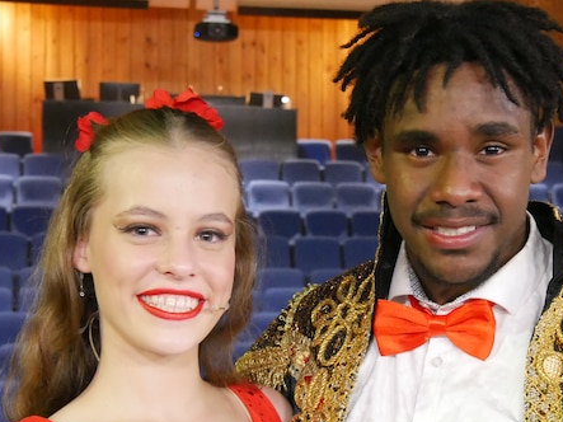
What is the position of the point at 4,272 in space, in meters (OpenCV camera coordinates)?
(-1.54, 0.35, 6.62)

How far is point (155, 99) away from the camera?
1.88m

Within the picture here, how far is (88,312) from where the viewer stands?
6.18 ft

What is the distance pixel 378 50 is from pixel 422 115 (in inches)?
6.6

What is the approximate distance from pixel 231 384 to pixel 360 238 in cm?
528

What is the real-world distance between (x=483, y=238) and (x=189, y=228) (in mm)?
433

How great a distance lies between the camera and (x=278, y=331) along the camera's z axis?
205 centimetres

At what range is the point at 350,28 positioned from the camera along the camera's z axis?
12.3 metres

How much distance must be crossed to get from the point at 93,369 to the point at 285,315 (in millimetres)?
352

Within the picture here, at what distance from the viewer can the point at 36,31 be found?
12.0 metres

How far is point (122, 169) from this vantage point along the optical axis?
1773mm

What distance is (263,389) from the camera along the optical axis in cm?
202

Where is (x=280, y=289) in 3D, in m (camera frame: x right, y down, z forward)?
(-0.01, 0.42, 6.29)

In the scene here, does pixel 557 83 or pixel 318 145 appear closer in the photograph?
pixel 557 83

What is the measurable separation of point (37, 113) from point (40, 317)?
34.1ft

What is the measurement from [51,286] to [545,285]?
2.54 ft

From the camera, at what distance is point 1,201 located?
8497 mm

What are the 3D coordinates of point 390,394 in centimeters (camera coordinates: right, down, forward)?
(17, 28, 176)

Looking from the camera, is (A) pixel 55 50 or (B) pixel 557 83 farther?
(A) pixel 55 50

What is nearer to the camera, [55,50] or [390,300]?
[390,300]

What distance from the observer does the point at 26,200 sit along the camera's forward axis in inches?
329
